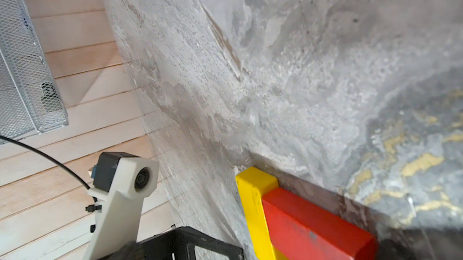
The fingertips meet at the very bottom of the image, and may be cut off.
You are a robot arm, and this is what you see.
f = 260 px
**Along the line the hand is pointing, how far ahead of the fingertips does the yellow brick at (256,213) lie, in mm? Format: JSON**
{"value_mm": 49}

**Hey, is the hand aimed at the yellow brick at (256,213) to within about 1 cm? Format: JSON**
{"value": false}

